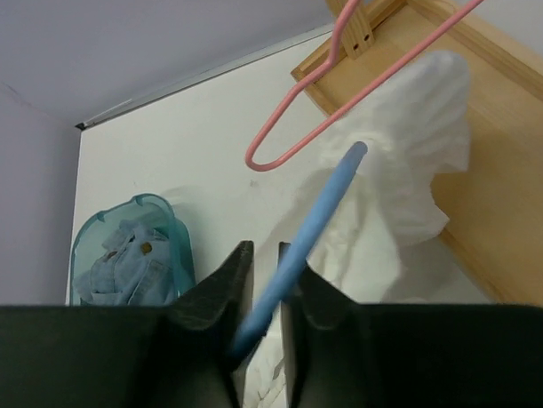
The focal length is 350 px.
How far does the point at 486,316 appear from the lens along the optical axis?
0.107 feet

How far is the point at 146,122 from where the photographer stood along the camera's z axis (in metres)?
0.794

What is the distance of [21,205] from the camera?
0.769 m

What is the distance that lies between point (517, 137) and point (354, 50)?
0.916ft

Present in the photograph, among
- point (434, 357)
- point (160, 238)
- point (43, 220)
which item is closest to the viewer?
point (434, 357)

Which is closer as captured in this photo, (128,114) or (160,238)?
(160,238)

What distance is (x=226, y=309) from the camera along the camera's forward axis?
76 millimetres

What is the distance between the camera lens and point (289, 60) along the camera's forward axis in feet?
2.183

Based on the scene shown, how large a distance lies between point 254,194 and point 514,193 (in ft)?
1.254

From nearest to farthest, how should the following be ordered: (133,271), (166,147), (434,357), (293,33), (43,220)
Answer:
(434,357) → (133,271) → (293,33) → (166,147) → (43,220)

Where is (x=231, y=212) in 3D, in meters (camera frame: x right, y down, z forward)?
(-0.072, 0.014, 0.632)

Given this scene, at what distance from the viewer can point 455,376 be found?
2.9 cm

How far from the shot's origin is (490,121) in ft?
1.576

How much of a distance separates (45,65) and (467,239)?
83.9cm

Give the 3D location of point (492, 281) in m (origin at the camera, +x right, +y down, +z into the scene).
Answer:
(0.257, 0.090, 0.406)

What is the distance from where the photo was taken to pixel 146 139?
0.778 m

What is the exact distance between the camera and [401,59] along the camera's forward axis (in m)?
0.555

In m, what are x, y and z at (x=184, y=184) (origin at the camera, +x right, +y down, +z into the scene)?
(-0.174, -0.039, 0.696)

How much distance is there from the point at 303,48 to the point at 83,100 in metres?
0.551

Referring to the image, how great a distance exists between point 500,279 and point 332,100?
0.361 meters

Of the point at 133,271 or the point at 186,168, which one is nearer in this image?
the point at 133,271
